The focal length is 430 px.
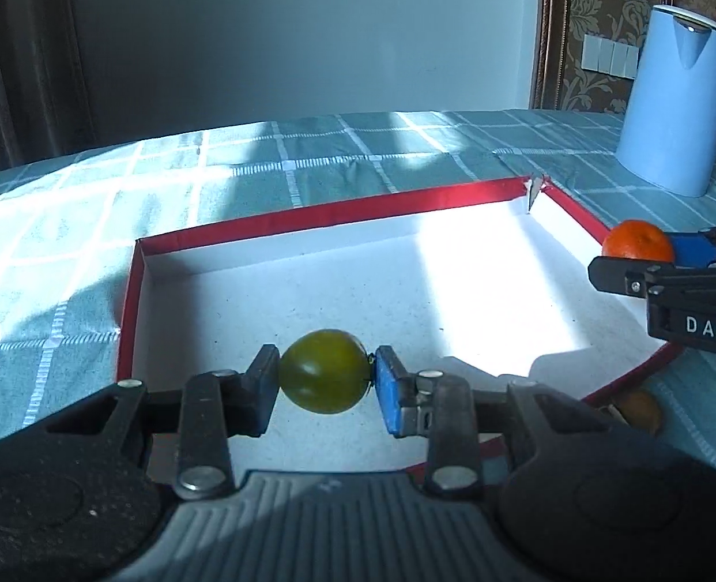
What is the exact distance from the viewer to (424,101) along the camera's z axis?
101.7cm

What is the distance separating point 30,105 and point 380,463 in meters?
1.145

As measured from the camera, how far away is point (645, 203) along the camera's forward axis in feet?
1.280

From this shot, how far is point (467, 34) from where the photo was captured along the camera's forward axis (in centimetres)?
89.4

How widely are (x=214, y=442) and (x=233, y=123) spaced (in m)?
1.124

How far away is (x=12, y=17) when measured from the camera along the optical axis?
60.7cm

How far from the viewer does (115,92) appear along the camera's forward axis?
3.146 feet

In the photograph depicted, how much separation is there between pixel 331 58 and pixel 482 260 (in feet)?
2.826

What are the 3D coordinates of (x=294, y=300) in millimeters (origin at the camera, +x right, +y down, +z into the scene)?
(-39, 6, 263)

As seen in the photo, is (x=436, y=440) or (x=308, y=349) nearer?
(x=436, y=440)

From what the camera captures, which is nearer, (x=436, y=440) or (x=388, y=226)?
(x=436, y=440)

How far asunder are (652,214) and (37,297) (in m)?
0.567

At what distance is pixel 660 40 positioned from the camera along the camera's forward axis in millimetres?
357

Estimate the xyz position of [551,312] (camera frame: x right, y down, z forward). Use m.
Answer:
(0.126, 0.016, 0.260)

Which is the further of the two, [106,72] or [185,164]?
[106,72]

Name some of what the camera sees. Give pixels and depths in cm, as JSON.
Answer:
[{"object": "red tray", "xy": [317, 221], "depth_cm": 29.2}, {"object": "green tomato", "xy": [322, 379], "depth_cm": 13.9}]

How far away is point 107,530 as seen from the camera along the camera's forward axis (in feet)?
0.147

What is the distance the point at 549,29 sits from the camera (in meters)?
0.779
